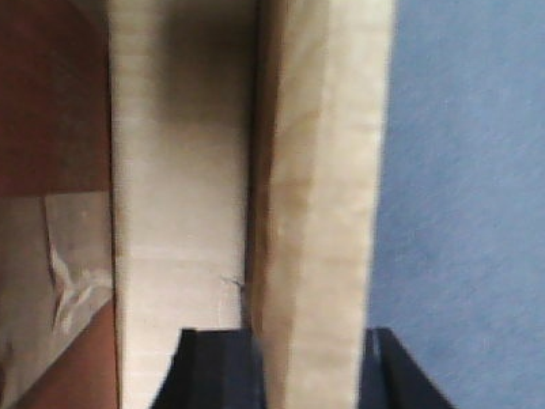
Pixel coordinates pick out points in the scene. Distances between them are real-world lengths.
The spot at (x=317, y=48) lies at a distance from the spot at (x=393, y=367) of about 4.6cm.
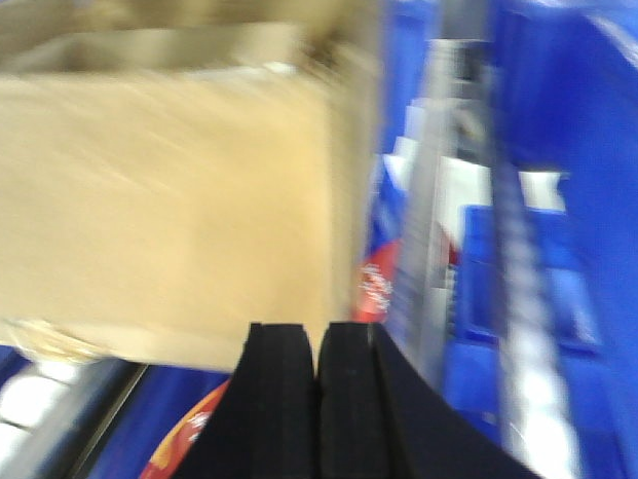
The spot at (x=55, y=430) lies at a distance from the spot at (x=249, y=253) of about 20.1cm.
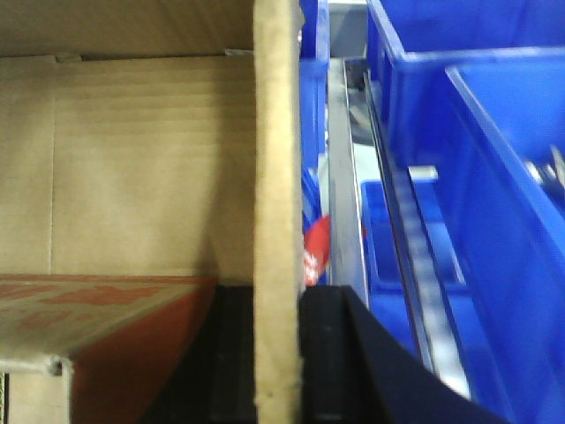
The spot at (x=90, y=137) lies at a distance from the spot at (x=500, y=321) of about 38.6cm.
